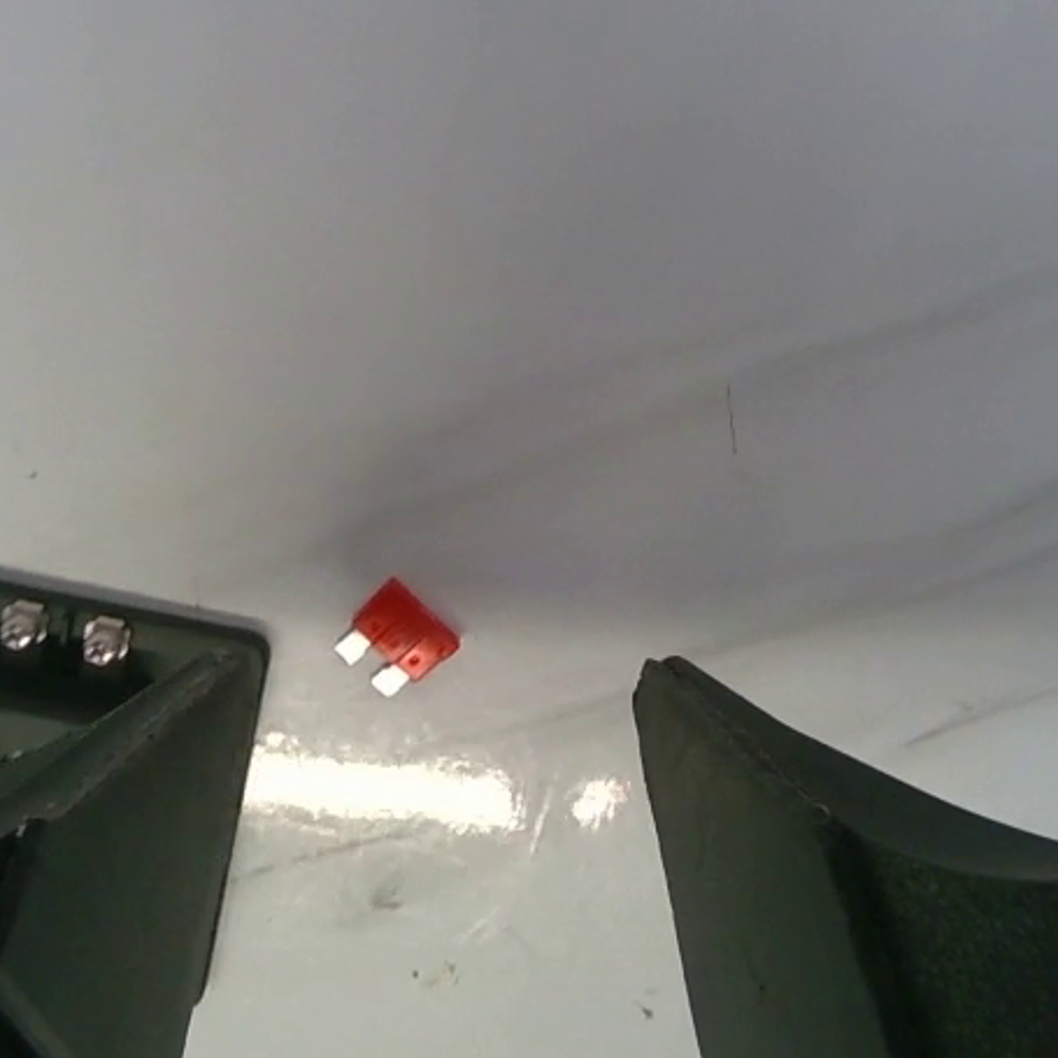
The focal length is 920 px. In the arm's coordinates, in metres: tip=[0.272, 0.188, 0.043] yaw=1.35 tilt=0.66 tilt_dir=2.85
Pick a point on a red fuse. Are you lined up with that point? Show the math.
Red fuse: at (396, 626)
Spot straight below the gripper: (426, 622)
Error right in the picture: about -0.006 m
Error up in the picture: about 0.000 m
Picture right, in the arm's axes = (cos(yaw), sin(yaw)) = (cos(1.35), sin(1.35)) = (0.219, 0.976)
Picture up, in the arm's axes = (-sin(yaw), cos(yaw)) = (-0.976, 0.219)
Move = error right * picture right + error up * picture up = -0.006 * (0.219, 0.976) + 0.000 * (-0.976, 0.219) = (-0.001, -0.006) m
Target = tip + move = (0.272, 0.188) + (-0.001, -0.006) = (0.271, 0.182) m
Distance to move = sqrt((-0.001)^2 + (-0.006)^2) = 0.006 m
Lined up (within 0.02 m)? 0.006 < 0.02, so yes
